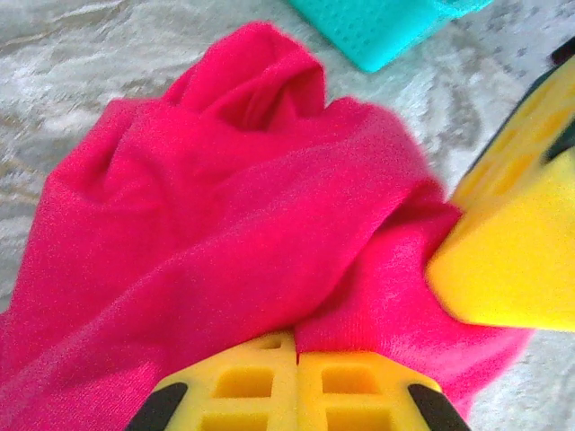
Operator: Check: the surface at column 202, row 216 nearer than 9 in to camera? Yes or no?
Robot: Yes.
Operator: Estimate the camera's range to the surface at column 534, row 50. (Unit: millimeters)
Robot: Approximately 526 mm.
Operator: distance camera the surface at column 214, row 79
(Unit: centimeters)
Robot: Approximately 19.1 cm.
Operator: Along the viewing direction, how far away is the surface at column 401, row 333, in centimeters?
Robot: Approximately 7.6 cm.
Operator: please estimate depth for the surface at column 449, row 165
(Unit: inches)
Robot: Approximately 14.0 in.
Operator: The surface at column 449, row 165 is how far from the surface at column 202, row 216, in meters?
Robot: Approximately 0.287 m.
